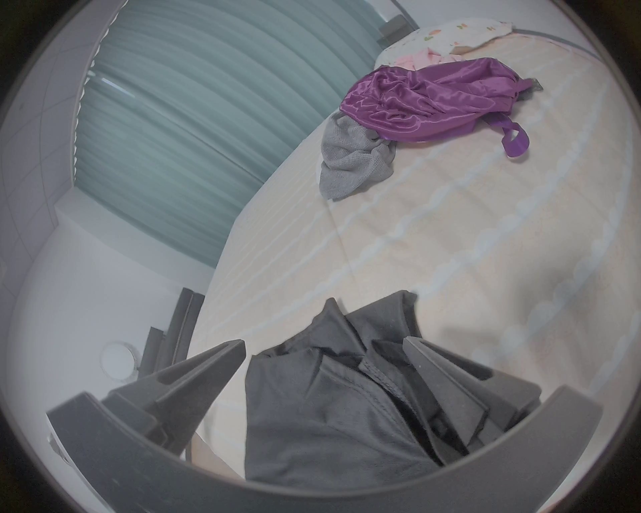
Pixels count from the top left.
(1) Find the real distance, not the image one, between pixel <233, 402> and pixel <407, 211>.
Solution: From pixel <233, 402> to pixel <407, 211> it is 457 mm.
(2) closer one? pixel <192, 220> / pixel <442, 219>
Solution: Of pixel <192, 220> and pixel <442, 219>, the one in front from the camera's view is pixel <442, 219>.
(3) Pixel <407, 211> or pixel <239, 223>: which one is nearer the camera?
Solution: Comparing pixel <407, 211> and pixel <239, 223>, the smaller distance from the camera belongs to pixel <407, 211>.
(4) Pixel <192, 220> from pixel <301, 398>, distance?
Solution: Going straight from pixel <192, 220> to pixel <301, 398> covers 2225 mm.
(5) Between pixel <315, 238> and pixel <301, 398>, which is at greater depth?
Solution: Comparing pixel <315, 238> with pixel <301, 398>, the object at greater depth is pixel <315, 238>.
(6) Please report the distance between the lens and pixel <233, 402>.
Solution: Relative to the camera, pixel <233, 402> sits at a depth of 265 mm.
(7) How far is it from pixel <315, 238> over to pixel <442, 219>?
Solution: The real-world distance between pixel <315, 238> and pixel <442, 219> is approximately 212 mm.
